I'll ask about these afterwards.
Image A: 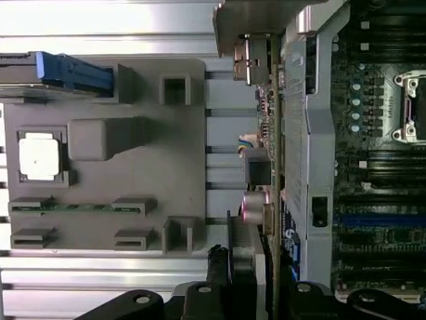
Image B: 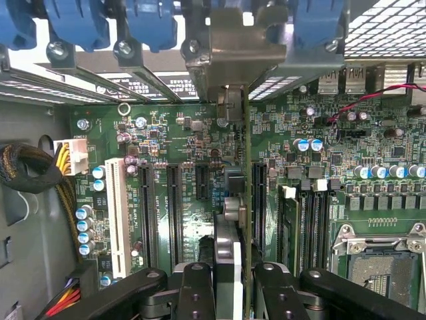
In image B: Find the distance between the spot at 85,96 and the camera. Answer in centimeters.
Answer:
Around 14 cm.
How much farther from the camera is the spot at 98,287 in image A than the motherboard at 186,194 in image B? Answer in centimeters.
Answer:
23 cm.
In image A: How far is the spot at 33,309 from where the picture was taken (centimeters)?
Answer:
Around 44 cm.
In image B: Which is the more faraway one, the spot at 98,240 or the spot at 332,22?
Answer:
The spot at 98,240.
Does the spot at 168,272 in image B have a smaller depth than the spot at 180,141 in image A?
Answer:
Yes.
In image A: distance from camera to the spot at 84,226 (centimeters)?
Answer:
Around 41 cm.
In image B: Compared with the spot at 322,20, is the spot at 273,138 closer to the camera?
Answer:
No.
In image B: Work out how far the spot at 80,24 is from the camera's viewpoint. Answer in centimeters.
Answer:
Around 6 cm.
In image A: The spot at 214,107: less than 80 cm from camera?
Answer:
Yes.
